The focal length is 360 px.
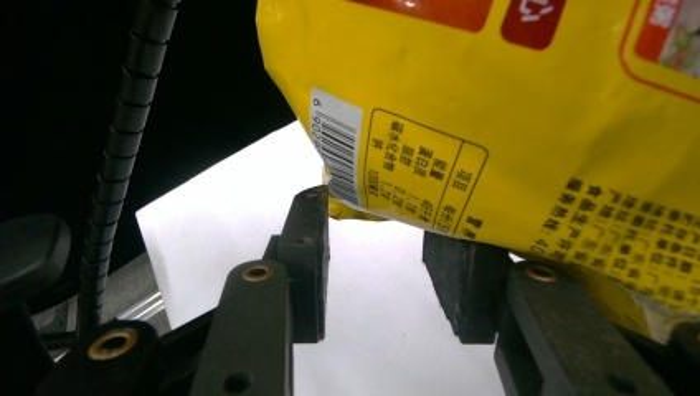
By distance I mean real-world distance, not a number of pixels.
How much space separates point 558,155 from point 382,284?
209 mm

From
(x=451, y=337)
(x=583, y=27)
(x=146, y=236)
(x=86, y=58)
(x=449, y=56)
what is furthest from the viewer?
(x=86, y=58)

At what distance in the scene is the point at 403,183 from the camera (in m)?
0.07

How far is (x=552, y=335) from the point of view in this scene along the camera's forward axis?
55mm

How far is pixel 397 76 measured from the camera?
74 mm

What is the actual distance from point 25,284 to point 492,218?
1.021ft

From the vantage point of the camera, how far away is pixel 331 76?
6.6 centimetres

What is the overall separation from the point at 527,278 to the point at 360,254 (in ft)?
0.70

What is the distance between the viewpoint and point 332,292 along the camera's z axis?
26.0cm

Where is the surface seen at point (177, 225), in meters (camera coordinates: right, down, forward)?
(-0.176, 0.028, 0.367)

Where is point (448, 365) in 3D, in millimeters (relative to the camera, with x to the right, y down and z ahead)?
(56, 96, 204)

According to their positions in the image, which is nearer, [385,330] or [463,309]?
[463,309]

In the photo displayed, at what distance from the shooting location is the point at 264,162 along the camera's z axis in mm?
408

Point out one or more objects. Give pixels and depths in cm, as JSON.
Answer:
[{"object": "packet", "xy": [514, 124], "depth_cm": 6.0}]

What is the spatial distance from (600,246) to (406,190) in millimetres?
35

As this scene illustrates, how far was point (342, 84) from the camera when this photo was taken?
6.5cm

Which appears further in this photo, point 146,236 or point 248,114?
point 248,114

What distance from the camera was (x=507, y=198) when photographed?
0.06 meters
